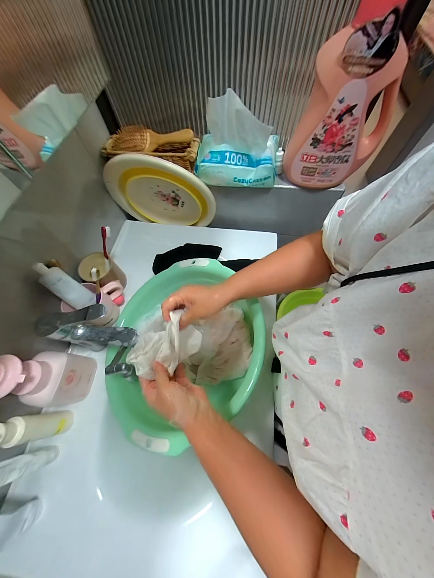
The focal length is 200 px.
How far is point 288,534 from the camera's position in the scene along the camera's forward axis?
19.9 cm

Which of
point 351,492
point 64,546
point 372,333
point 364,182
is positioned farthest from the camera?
point 364,182

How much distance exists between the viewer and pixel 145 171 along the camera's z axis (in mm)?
467

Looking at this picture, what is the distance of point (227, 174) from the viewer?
0.49 meters

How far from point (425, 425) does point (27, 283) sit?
0.58 meters

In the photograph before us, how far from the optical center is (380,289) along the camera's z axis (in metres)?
0.18

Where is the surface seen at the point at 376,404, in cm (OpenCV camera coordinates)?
(12.9, 9.4, 16.5)

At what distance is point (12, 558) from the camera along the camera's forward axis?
0.34m

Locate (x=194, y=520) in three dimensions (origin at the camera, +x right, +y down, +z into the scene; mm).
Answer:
(-44, 443, 388)

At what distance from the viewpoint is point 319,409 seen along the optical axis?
212 mm

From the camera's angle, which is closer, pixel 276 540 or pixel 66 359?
pixel 276 540

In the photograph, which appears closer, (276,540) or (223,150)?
(276,540)

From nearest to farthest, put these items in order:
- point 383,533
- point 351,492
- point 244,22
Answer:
point 383,533 → point 351,492 → point 244,22

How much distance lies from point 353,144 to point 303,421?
20.39 inches

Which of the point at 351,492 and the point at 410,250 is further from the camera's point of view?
the point at 410,250

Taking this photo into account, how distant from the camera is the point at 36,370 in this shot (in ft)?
1.13

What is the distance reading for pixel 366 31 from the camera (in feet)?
0.97

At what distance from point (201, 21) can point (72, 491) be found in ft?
2.97

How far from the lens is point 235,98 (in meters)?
0.39

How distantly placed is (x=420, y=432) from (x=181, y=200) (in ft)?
2.03

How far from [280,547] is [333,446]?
12.1cm

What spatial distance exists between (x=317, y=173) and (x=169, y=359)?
1.679ft

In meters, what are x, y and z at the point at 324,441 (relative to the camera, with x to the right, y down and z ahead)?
(0.102, 0.144, 0.192)
